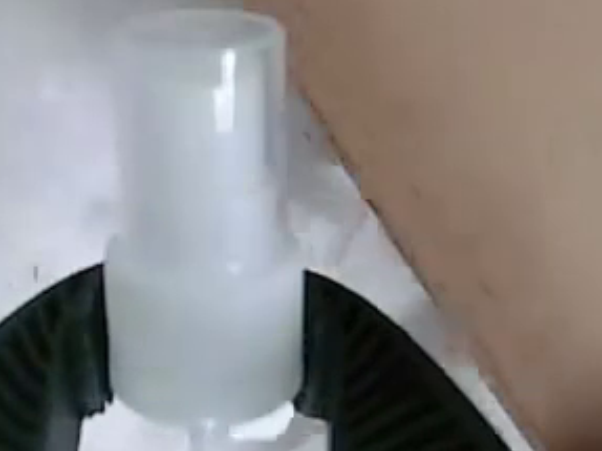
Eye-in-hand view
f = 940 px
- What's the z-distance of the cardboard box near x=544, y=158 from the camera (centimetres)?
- 17.3 centimetres.
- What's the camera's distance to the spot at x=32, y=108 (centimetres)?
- 16.1 centimetres.
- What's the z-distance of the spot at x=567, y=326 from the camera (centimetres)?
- 18.4 centimetres.
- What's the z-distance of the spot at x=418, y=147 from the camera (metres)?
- 0.169 metres.
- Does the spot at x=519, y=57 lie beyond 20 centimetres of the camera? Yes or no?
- No.
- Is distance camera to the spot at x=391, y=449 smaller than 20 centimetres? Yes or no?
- Yes.
